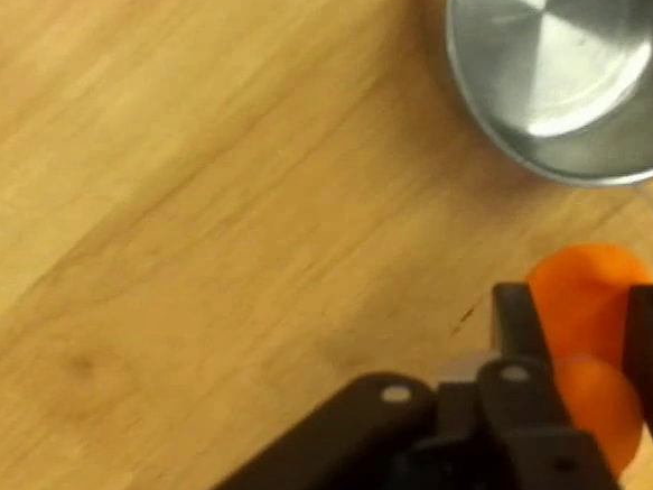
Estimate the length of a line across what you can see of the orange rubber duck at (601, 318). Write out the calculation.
Real span ≈ 4.5 cm
Edges: (580, 245), (639, 445)
Span in pixels = √((639 − 580)² + (445 − 245)²) = 209 px
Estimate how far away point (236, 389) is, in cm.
30.8
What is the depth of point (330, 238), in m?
0.297
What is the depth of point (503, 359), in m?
0.130
